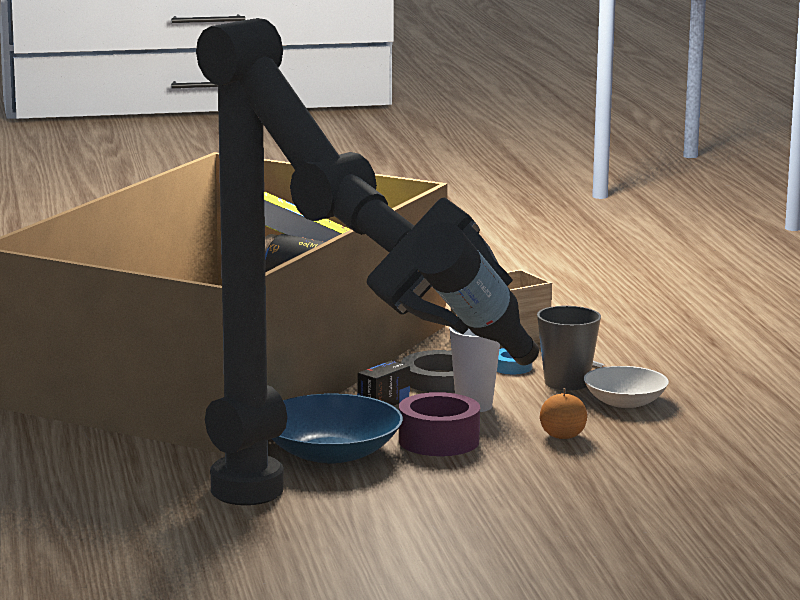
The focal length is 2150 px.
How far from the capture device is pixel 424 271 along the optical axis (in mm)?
2177

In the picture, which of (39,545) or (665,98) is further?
(665,98)

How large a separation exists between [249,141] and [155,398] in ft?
1.473

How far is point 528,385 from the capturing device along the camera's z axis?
9.762 feet

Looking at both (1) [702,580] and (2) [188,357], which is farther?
(2) [188,357]

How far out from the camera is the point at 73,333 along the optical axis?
2779mm

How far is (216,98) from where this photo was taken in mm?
4539

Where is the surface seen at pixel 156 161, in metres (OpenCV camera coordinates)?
(-0.473, -0.269, 4.181)

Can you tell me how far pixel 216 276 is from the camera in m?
3.373

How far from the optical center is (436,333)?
3.189 metres

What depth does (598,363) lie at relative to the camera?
3.042m

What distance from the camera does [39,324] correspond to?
9.188 ft

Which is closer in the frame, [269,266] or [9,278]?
[9,278]

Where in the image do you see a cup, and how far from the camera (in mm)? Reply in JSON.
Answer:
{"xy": [474, 366], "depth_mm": 2846}

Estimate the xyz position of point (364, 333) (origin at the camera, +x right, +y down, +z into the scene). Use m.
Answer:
(-0.049, 0.046, 2.981)

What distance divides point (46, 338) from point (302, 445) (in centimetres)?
39.6

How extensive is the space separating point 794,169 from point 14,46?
64.44 inches

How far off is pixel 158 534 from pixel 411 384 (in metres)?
0.583
